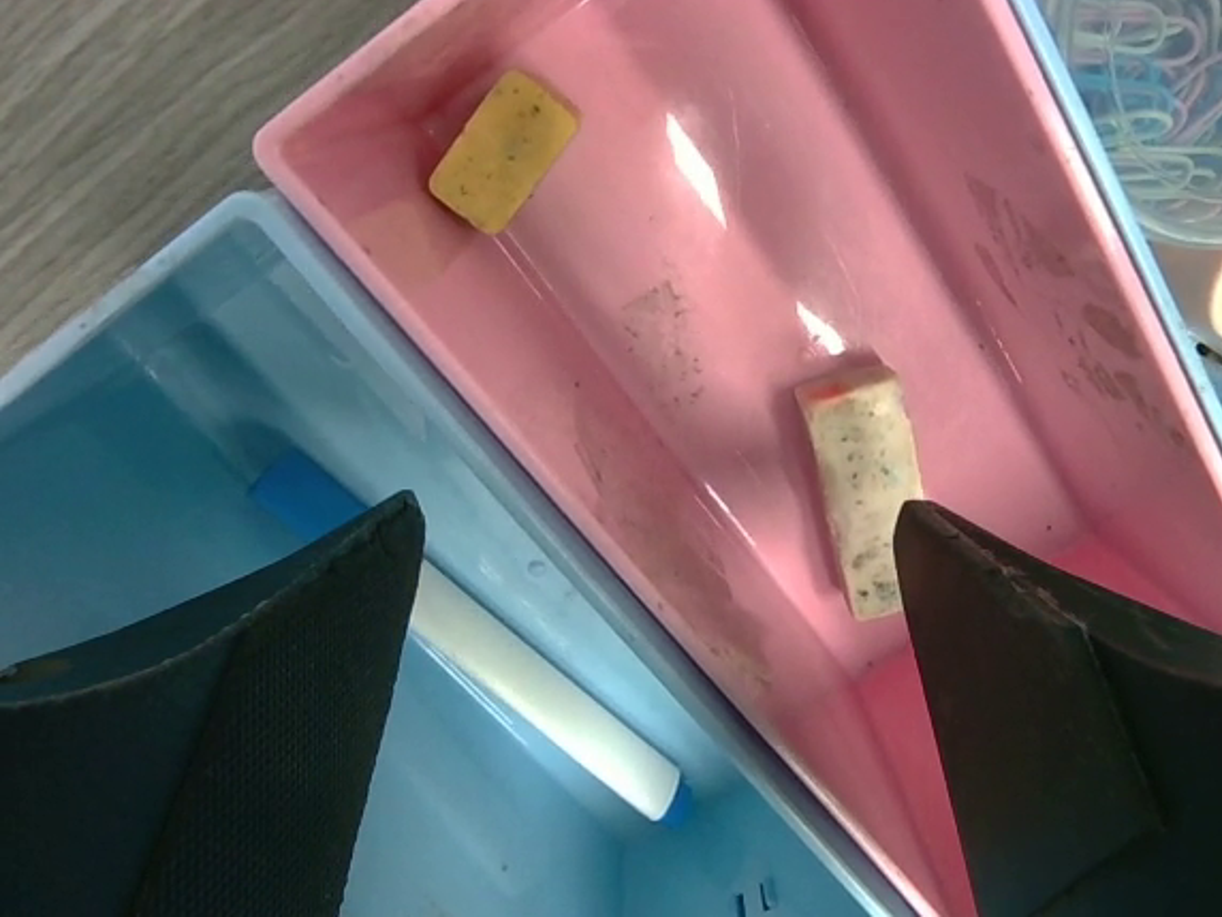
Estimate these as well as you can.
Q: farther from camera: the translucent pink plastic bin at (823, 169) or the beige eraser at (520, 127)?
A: translucent pink plastic bin
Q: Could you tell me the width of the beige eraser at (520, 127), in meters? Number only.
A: 0.014
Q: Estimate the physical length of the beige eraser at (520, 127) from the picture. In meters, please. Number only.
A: 0.025
